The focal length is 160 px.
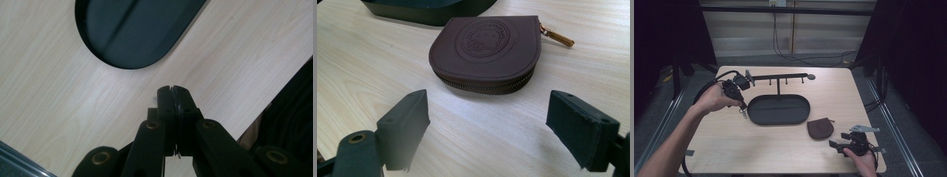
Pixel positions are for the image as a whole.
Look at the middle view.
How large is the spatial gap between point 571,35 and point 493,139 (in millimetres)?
131

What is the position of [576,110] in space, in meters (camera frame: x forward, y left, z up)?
(0.073, -0.047, -0.010)

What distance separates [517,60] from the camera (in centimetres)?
13.5

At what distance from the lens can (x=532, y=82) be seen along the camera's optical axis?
0.15 metres

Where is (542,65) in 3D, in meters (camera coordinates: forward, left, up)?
(0.156, -0.067, 0.022)

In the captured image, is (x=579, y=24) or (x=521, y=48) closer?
(x=521, y=48)

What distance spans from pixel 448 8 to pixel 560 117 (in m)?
0.18

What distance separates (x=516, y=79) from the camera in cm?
13.1

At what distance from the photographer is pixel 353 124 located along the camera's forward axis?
18.2 centimetres

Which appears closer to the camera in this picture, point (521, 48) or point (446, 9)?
point (521, 48)

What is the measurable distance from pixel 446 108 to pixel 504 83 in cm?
6.3

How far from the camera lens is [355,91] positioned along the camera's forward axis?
0.21 m

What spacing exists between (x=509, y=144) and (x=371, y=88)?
182mm

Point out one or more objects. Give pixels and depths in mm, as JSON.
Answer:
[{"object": "coin pouch", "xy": [487, 51], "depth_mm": 147}]

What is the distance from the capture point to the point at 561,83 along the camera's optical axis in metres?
0.14

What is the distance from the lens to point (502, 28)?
15.7 cm

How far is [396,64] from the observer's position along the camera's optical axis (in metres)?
0.21
